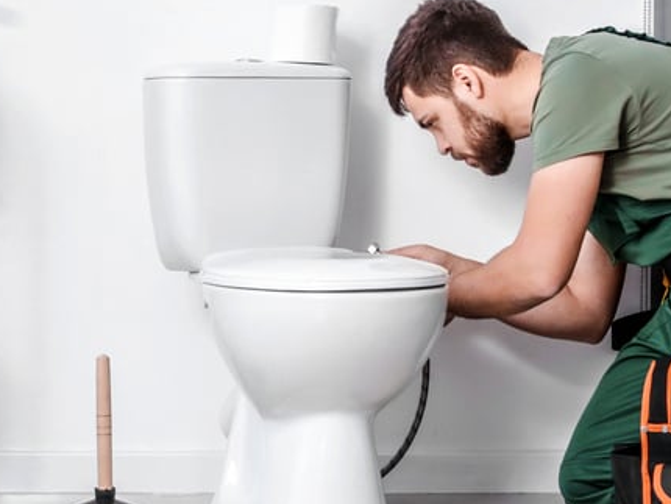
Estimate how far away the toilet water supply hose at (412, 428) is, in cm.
273.2
